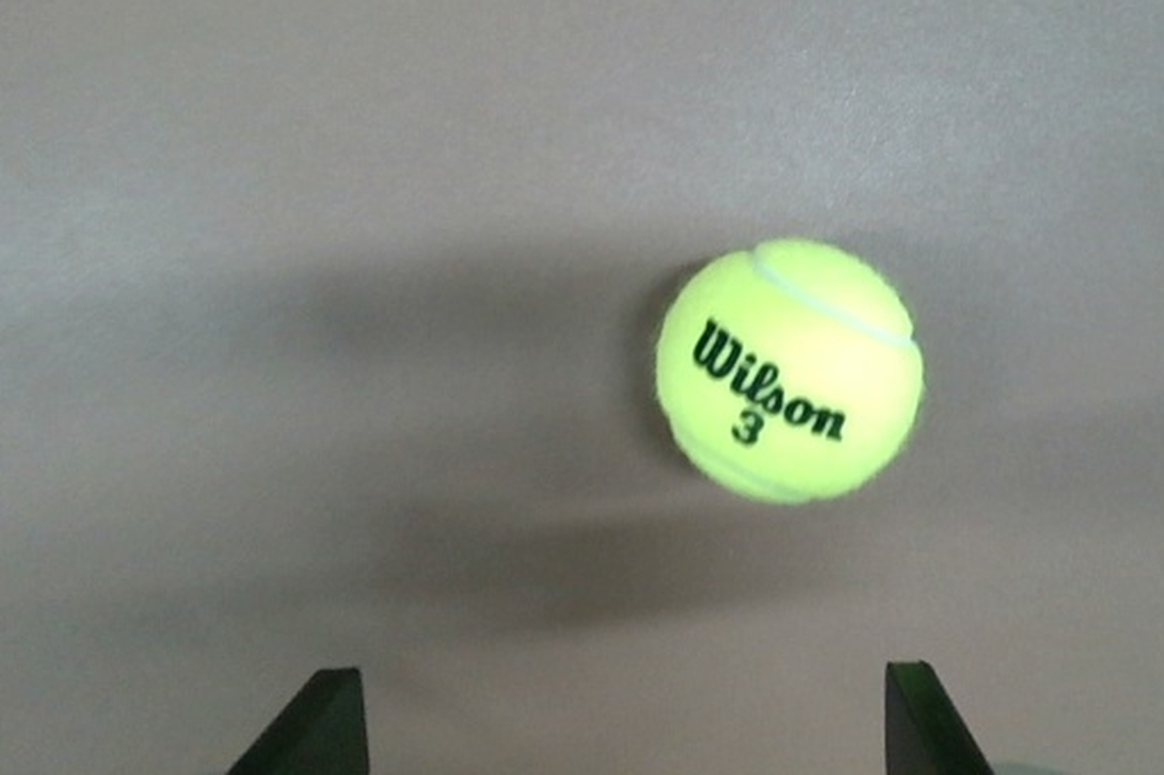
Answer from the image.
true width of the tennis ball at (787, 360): 2.5 inches.
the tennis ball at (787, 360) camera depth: 8.1 inches.
